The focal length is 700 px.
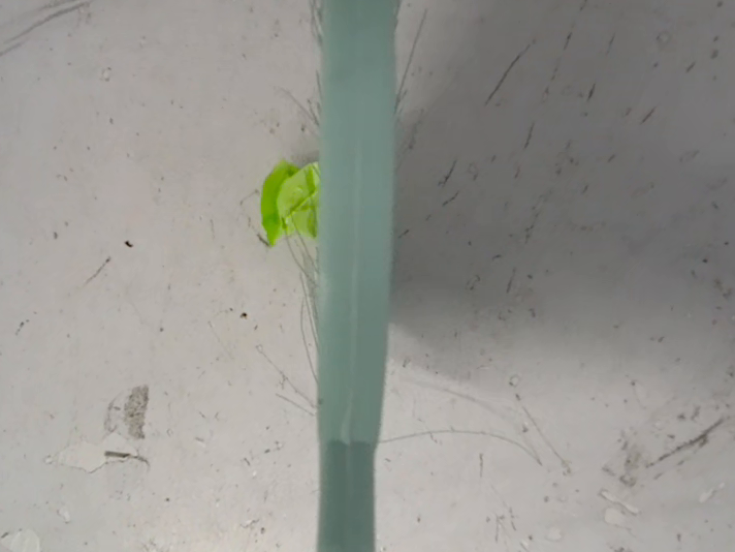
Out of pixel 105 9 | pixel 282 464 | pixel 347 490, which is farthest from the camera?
pixel 105 9

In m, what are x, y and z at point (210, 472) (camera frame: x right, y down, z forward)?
(-0.056, 0.066, 0.240)

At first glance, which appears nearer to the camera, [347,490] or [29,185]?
[347,490]

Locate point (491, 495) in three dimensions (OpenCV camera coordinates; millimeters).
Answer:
(39, 65, 217)

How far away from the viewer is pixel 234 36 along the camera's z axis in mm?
248

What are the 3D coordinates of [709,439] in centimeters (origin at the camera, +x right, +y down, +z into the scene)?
(9.9, 4.5, 20.4)

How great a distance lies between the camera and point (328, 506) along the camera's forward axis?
89mm

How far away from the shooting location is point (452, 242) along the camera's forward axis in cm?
22.6

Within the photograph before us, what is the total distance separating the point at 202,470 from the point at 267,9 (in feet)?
0.496

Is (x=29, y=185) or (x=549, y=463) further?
(x=29, y=185)

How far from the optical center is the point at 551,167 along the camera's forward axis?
0.220 meters

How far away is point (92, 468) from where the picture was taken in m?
0.251

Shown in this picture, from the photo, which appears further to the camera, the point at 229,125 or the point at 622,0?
the point at 229,125

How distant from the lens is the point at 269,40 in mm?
245

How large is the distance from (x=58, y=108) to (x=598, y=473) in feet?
0.740

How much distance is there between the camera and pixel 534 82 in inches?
8.79

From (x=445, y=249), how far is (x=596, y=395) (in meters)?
0.062

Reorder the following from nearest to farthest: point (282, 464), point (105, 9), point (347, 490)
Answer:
1. point (347, 490)
2. point (282, 464)
3. point (105, 9)

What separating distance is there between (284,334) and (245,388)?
2.3 centimetres

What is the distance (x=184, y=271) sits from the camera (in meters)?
0.247

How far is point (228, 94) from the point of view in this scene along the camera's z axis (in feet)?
0.812

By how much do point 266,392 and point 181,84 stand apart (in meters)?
0.107

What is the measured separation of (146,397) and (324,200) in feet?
0.590
